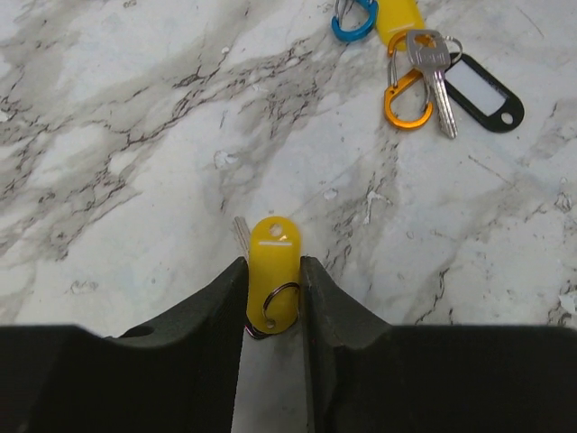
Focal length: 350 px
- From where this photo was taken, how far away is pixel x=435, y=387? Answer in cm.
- It's about 3.0cm away.
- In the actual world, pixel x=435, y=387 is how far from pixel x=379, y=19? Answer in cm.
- Around 18.8cm.
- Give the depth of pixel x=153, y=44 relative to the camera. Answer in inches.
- It's about 7.2in away.
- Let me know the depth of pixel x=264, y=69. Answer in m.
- Somewhere near 0.177m.
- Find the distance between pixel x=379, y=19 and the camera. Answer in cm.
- Around 17.5cm.
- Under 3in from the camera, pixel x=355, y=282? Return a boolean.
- false
